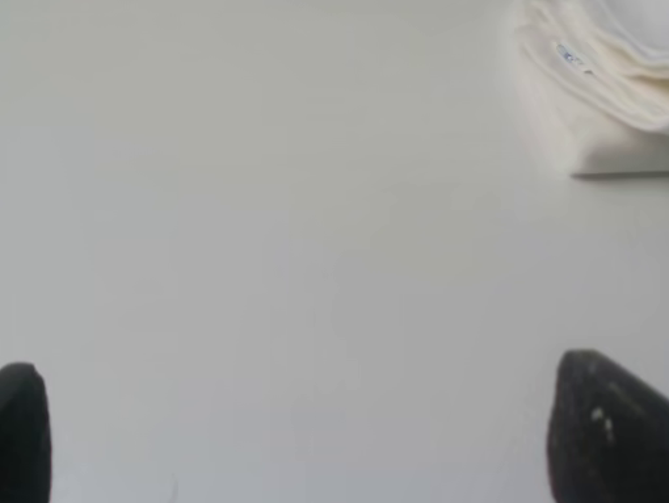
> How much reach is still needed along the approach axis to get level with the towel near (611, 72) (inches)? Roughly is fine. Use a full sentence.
Ignoring sideways offset, the towel near (611, 72) is ahead of the fingertips along the approach axis by 14 in.
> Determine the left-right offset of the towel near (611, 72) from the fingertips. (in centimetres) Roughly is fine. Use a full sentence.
I need to move sideways to line up with the towel near (611, 72), and the move is 20 cm right.
